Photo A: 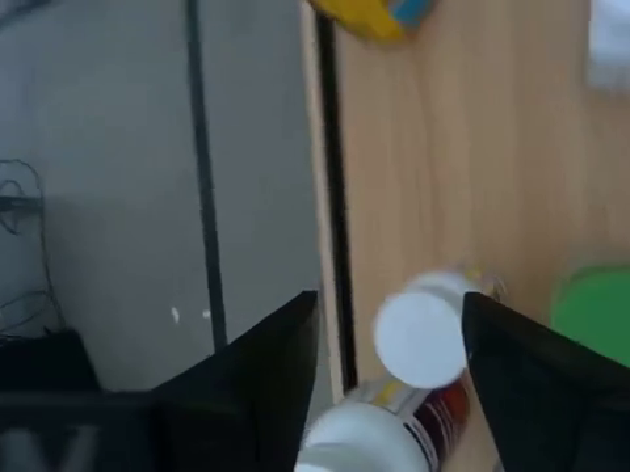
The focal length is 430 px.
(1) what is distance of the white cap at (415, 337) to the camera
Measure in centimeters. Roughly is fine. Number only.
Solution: 17
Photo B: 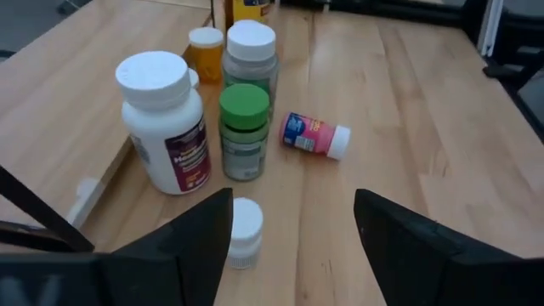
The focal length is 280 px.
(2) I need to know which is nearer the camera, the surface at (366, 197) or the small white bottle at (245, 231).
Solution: surface at (366, 197)
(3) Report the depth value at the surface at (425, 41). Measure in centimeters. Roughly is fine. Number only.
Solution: 55
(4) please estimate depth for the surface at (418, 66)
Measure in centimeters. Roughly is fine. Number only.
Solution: 48
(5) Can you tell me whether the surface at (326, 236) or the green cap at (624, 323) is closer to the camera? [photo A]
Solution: green cap at (624, 323)
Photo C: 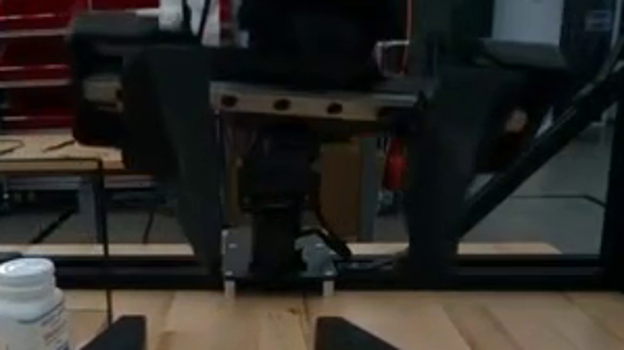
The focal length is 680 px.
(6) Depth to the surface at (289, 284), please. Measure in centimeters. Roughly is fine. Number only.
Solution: 75
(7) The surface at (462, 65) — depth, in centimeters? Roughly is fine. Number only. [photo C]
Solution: 25
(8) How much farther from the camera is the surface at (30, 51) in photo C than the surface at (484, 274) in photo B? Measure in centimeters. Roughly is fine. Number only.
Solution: 348
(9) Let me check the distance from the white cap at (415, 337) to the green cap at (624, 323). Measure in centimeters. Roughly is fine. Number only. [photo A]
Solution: 8
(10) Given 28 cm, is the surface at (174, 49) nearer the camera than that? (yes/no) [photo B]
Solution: No.
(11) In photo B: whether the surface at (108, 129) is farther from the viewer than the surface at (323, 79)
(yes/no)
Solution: No.
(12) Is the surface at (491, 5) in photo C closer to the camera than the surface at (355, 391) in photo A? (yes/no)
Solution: No.
